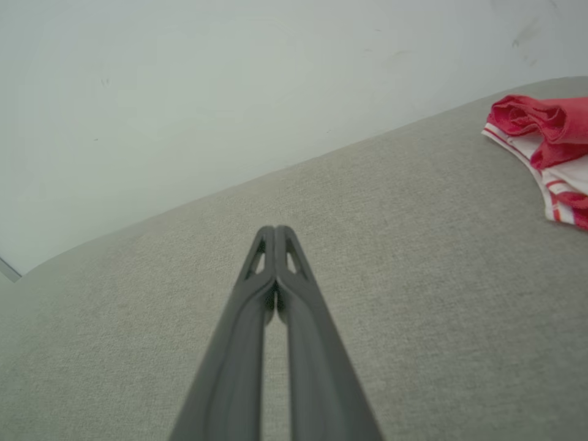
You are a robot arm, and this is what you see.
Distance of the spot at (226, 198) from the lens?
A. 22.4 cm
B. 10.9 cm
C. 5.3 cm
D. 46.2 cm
D
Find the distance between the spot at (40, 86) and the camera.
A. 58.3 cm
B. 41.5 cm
A
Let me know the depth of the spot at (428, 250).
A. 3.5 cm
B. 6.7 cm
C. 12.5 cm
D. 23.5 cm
D
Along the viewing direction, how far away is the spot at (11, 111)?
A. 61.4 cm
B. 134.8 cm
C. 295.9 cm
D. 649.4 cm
A
